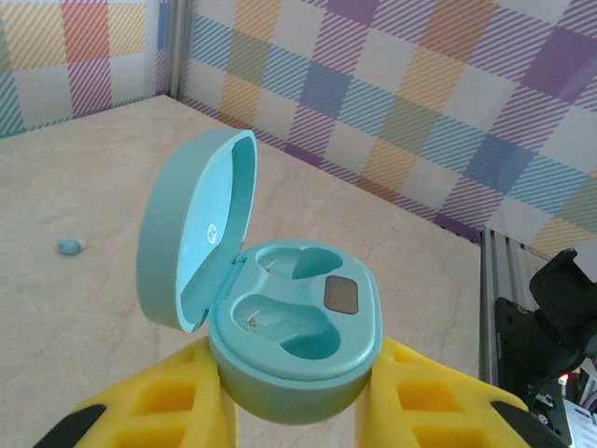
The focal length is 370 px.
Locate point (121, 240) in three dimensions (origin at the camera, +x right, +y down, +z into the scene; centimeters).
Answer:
(-20.3, 1.8, 43.2)

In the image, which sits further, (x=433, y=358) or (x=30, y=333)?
(x=433, y=358)

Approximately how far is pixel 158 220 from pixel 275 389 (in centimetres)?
3.7

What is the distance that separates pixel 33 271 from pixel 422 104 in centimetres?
63.5

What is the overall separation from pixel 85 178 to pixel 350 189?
17.04 inches

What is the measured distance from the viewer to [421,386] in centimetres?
6.8

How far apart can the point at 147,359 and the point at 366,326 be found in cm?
30.6

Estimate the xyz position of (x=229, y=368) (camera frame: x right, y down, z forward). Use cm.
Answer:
(-1.2, 2.7, 7.0)

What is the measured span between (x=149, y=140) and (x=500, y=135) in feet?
1.992

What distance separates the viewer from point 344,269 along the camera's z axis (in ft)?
0.339

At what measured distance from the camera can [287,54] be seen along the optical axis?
716 mm

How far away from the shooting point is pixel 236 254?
0.110m

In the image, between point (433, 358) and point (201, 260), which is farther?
point (433, 358)

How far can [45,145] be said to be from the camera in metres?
0.533

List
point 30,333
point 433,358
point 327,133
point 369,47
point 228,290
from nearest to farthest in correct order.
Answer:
point 228,290, point 30,333, point 433,358, point 369,47, point 327,133

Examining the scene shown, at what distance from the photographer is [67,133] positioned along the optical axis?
57.3 centimetres

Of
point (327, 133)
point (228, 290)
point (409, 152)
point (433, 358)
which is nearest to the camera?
point (228, 290)

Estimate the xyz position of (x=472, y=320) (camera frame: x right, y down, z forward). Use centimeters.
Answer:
(24.2, 12.9, 49.2)

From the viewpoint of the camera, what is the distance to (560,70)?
0.560 metres

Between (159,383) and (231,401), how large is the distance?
0.054 ft

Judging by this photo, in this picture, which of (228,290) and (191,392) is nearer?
(191,392)

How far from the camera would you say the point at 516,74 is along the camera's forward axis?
0.584 metres

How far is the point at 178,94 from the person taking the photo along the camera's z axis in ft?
2.748
